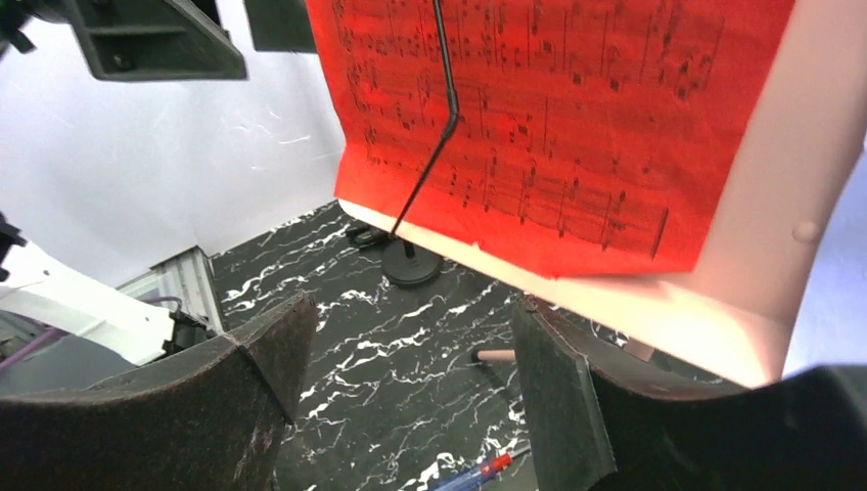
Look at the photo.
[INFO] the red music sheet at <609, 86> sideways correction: Right: 74 mm.
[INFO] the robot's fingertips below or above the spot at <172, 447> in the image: Above.
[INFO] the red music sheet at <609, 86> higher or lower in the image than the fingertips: Higher.
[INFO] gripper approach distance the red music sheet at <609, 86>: 69 mm.
